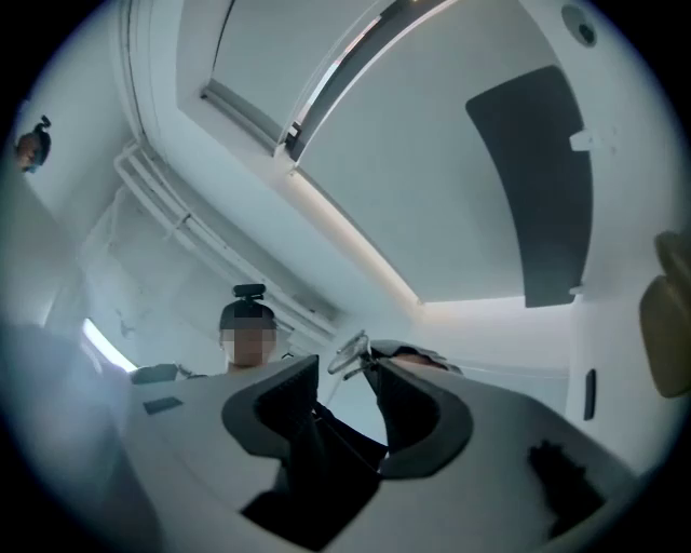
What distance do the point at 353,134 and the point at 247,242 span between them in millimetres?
1496

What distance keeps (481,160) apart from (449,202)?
19.5 cm

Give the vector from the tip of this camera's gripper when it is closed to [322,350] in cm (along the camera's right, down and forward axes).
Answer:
(-31.8, 86.2, 185.2)

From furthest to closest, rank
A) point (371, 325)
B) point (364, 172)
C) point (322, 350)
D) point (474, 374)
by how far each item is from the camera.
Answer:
point (322, 350) → point (371, 325) → point (474, 374) → point (364, 172)

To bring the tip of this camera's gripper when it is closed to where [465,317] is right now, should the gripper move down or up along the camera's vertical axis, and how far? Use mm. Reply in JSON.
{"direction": "down", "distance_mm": 204}

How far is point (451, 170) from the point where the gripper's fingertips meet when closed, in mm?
645

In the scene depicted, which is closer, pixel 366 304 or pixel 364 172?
pixel 364 172

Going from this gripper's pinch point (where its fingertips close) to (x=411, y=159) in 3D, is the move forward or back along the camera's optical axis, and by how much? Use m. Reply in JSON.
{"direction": "forward", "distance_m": 0.370}

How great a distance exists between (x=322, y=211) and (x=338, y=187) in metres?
0.18

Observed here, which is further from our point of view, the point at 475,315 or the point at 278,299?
the point at 278,299

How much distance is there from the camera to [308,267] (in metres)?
1.37

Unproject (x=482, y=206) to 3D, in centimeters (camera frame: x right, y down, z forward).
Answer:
(49.6, -26.6, 47.2)

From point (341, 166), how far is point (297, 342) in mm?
1907

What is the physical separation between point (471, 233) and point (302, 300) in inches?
68.33

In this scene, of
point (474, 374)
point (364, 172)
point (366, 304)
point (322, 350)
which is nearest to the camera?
point (364, 172)

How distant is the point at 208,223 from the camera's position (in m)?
1.32

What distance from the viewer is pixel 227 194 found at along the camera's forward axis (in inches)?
38.32

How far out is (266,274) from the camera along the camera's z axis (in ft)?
5.37

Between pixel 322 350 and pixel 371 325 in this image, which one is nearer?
pixel 371 325

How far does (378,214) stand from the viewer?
760mm

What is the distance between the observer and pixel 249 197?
86.6 centimetres

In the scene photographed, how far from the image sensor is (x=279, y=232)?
1.09 m

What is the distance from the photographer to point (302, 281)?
71.49 inches

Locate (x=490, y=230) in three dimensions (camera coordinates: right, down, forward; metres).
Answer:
(0.577, -0.194, 0.518)

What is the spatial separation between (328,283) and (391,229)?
811 mm

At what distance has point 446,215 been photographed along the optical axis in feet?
1.92

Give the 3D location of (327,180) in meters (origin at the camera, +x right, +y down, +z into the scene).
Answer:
(-0.098, -0.478, 0.722)
